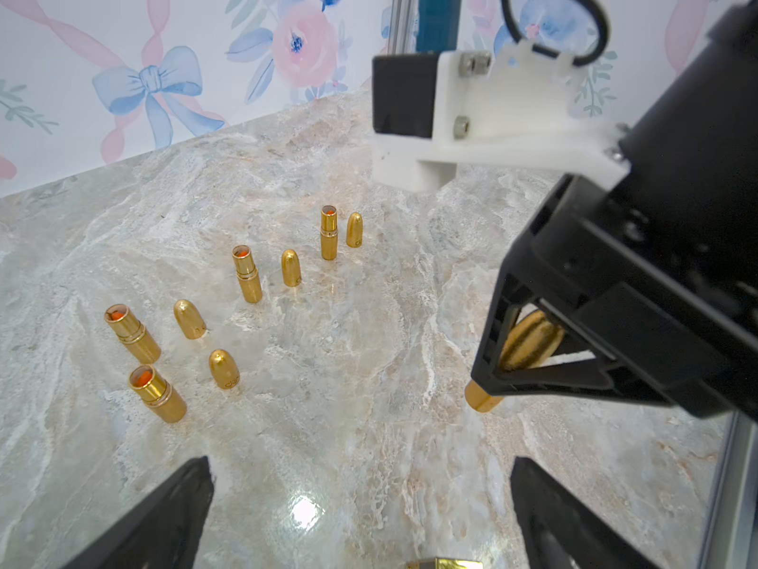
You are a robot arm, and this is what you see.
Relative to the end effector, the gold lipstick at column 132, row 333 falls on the left.
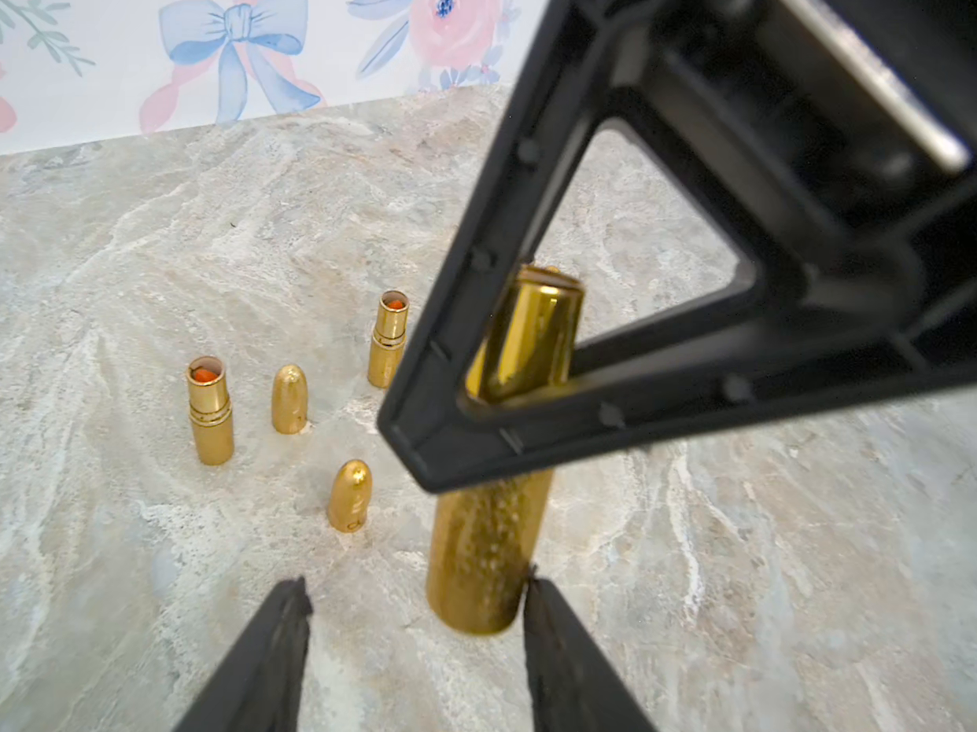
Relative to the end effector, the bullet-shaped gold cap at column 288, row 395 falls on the left.
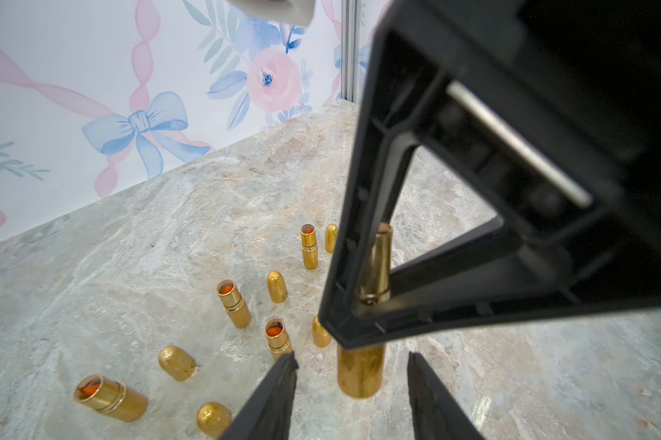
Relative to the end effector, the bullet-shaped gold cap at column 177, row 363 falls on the left.
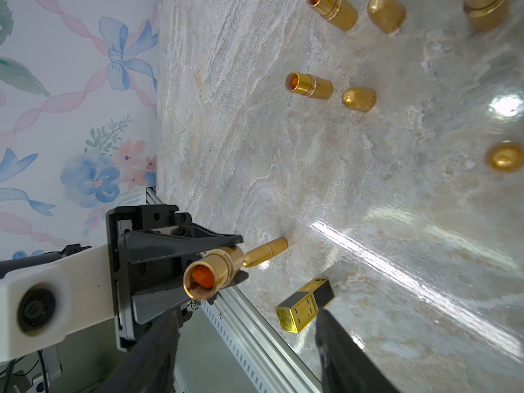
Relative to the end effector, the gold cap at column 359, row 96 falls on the right.
